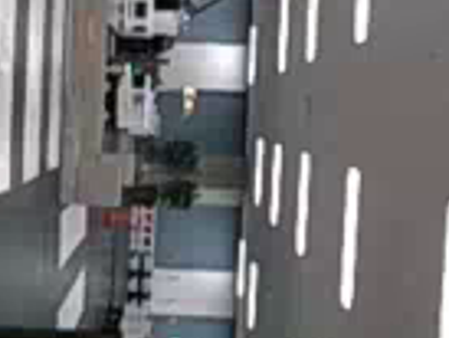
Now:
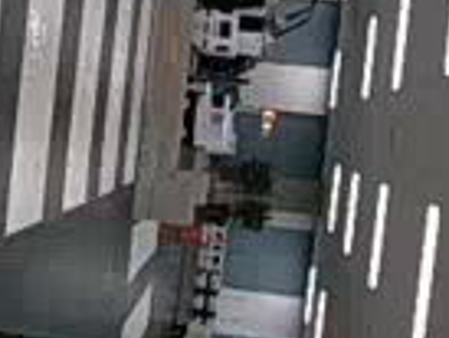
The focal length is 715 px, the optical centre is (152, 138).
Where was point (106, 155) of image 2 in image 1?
[28, 141]
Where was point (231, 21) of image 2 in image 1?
[146, 1]
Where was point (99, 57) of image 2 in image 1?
[14, 39]
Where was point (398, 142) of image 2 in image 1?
[313, 109]
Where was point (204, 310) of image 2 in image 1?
[139, 292]
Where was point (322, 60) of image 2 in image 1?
[239, 37]
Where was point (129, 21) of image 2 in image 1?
[42, 2]
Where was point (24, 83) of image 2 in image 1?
out of view
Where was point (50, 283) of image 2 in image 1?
out of view
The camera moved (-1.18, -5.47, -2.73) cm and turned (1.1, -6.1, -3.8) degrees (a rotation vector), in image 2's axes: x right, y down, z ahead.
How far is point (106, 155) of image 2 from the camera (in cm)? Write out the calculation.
In image 1: (28, 141)
Lens distortion: small
Without the rotation = (28, 141) rotated by (-1.1, 6.1, 3.8) degrees = (105, 149)
Disparity in y = 149 - 155 = -6 px, too small to triangulate
Depth ≈ 514.6 cm
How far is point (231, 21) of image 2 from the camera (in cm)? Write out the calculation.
In image 1: (146, 1)
Lens distortion: small
Without the rotation = (146, 1) rotated by (-1.1, 6.1, 3.8) degrees = (231, 17)
Disparity in y = 17 - 21 = -4 px, too small to triangulate
Depth ≈ 924.1 cm
